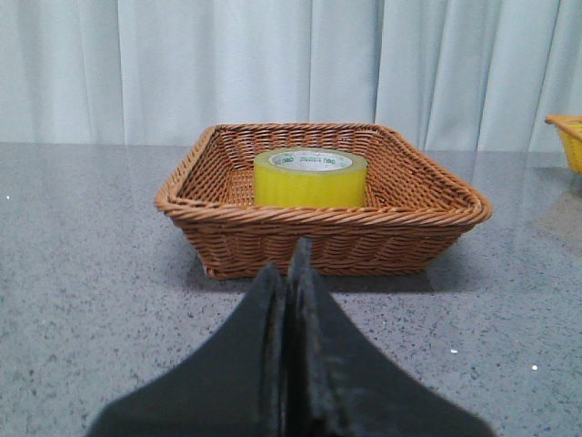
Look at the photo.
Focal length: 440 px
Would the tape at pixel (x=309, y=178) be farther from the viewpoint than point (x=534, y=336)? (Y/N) Y
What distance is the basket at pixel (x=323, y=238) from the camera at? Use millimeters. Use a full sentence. From where the picture was taken, the basket at pixel (x=323, y=238) is about 307 mm away.
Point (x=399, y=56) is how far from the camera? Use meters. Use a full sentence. From the lens, point (x=399, y=56) is about 0.737 m away.
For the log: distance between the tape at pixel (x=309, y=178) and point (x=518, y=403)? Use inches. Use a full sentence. distance from the tape at pixel (x=309, y=178) to point (x=518, y=403) is roughly 8.8 in
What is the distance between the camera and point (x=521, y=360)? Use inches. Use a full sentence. Point (x=521, y=360) appears at a camera distance of 10.3 in.
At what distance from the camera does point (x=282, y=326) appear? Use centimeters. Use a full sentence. In this image, the depth of point (x=282, y=326) is roughly 10.3 cm.
